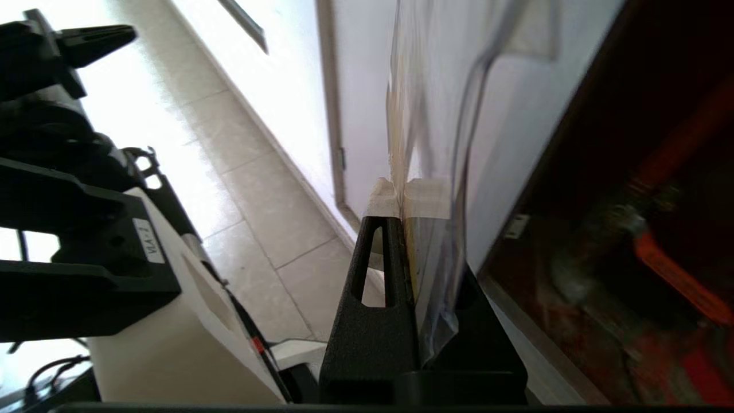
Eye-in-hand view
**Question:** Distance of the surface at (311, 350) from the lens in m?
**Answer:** Relative to the camera, the surface at (311, 350) sits at a depth of 1.07 meters.

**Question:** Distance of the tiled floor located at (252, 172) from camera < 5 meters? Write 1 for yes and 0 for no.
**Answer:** 1

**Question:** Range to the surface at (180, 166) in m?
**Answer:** From the look of it, the surface at (180, 166) is 1.88 meters from the camera.

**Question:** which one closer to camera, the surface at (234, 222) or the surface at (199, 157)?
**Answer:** The nearer to the camera, of the surface at (234, 222) and the surface at (199, 157), is the surface at (234, 222).

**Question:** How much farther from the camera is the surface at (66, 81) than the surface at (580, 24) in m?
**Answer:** The range offset of the surface at (66, 81) beyond the surface at (580, 24) is 0.21 meters.

